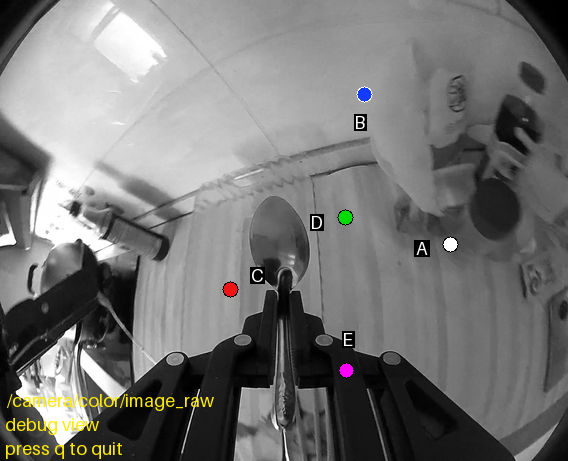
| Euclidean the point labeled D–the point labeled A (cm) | 14 |
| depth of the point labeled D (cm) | 26 |
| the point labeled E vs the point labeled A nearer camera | point labeled E |
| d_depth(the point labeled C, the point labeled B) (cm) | 13 |
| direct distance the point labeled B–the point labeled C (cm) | 31 |
